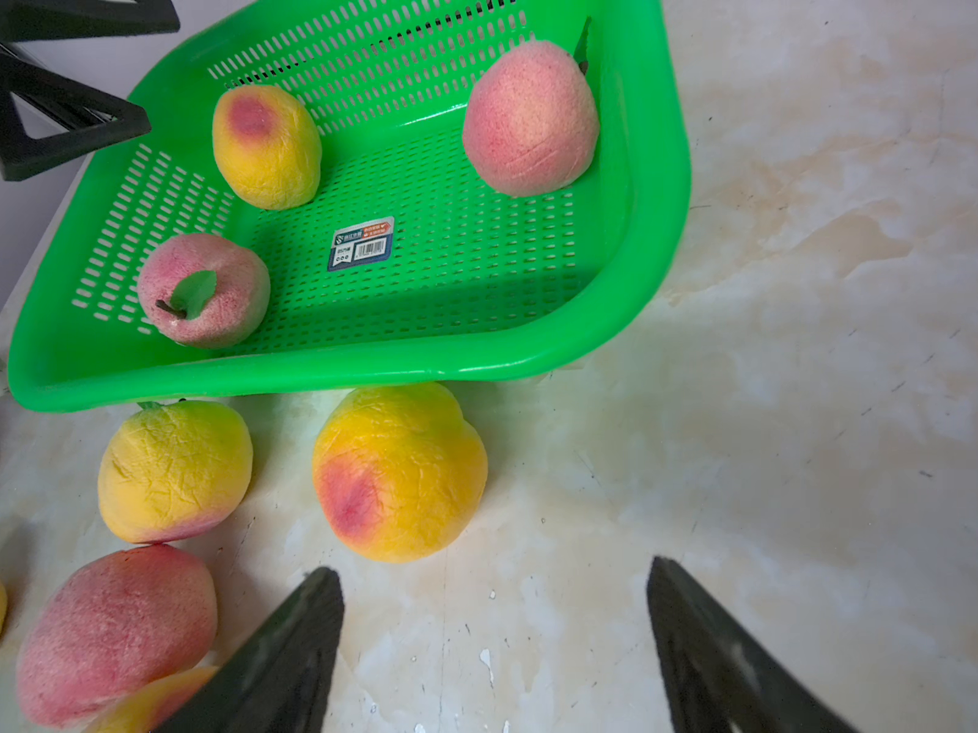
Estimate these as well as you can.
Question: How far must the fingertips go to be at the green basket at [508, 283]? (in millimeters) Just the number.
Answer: 184

